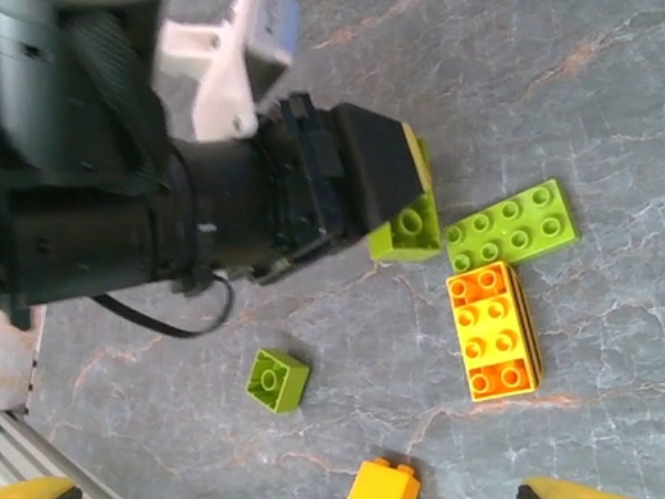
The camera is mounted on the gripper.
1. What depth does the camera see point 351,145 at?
260 millimeters
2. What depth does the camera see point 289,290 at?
411 millimeters
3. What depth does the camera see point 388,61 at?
384 millimeters
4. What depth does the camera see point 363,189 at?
257 millimeters
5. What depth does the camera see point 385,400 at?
348 millimeters
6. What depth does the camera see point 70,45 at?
158 millimeters
